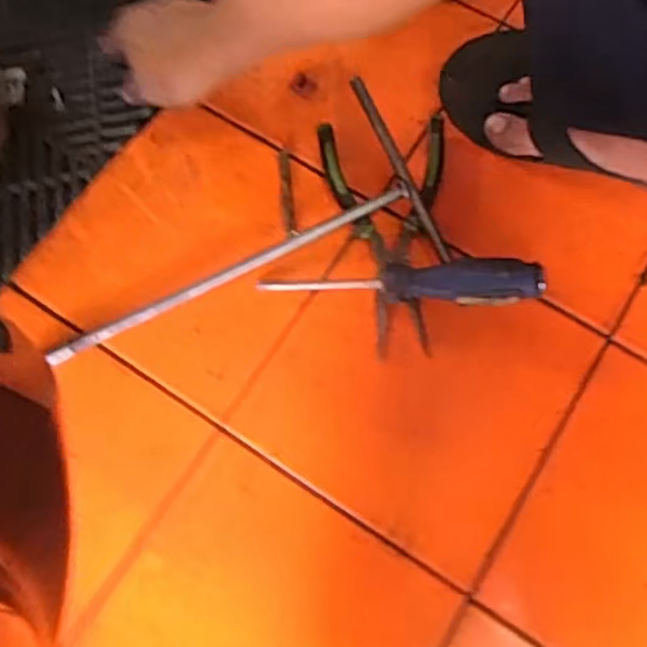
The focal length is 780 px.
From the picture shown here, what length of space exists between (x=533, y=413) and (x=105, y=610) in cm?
30.7

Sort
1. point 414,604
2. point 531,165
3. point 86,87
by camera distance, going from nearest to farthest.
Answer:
point 414,604 < point 531,165 < point 86,87

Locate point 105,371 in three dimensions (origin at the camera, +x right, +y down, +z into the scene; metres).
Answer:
(-0.152, 0.031, 0.571)

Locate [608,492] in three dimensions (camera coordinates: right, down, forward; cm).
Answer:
(19.2, 11.3, 52.7)

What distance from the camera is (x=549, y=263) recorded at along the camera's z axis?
57.4 centimetres

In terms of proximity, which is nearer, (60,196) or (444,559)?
(444,559)

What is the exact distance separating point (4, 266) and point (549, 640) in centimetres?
46.8

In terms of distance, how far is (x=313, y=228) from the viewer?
1.867 feet

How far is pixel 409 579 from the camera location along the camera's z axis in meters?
0.53

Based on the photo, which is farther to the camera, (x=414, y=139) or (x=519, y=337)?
(x=414, y=139)

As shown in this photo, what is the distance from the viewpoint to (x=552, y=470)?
1.755ft

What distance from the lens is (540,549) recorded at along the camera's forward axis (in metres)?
0.52

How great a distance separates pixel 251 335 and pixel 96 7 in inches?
13.41

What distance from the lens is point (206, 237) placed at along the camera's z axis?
599 mm

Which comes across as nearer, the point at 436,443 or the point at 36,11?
the point at 436,443

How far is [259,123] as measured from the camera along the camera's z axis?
62.5 centimetres

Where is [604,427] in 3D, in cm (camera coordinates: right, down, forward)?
(19.4, 7.1, 53.8)

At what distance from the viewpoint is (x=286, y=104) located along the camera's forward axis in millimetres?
626

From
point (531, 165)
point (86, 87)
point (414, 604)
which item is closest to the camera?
point (414, 604)

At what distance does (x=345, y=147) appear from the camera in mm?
610

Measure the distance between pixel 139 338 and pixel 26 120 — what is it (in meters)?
0.22

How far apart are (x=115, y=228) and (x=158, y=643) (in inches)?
11.43

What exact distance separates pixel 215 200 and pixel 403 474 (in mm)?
250
